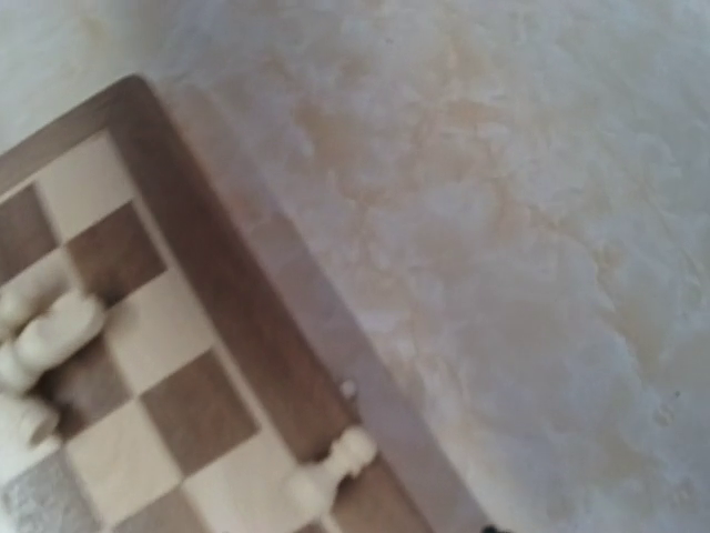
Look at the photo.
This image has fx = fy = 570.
What's the depth to the point at [537, 340]? Answer: 19.9 cm
Tell me the distance from the viewpoint to the point at [533, 482]. Answer: 18.5 cm
depth of the point at [263, 154] relative to the point at [194, 193], how much more Answer: 3.1 cm
What's the depth of the point at [411, 350] in this frame? Answer: 20.0 cm
how about the point at [92, 126], is it farther than 34 cm from the camera Answer: no
I'd like the distance from the camera to the point at [470, 131]. Answer: 22.4 cm
